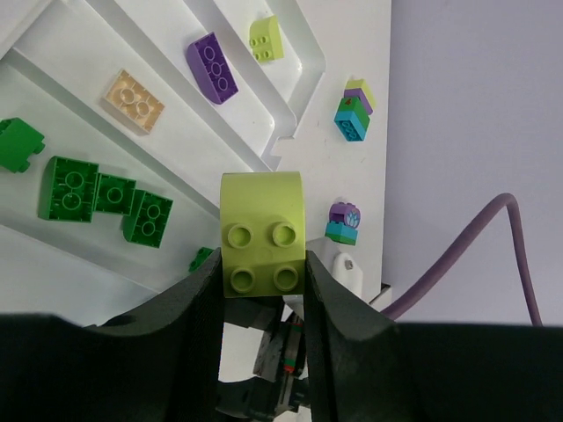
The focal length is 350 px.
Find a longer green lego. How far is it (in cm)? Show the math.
Position in the image: (20, 140)
Opposite edges: (22, 120), (22, 171)
Size in pixels = 171 - 120 = 51 px
Real size ≈ 3.4 cm
Depth = focal length · real size / size in pixels = 350 · 3.4 / 51 = 23.3 cm
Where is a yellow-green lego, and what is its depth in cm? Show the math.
Position in the image: (262, 204)
Opposite edges: (261, 173), (264, 295)
Size in pixels = √((264 - 261)² + (295 - 173)²) = 122 px
Real size ≈ 4.8 cm
Depth = focal length · real size / size in pixels = 350 · 4.8 / 122 = 13.8 cm
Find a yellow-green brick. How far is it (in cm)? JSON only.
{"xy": [354, 83], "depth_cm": 60.5}
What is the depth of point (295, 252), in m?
0.13
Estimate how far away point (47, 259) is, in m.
0.27
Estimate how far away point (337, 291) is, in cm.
9.8
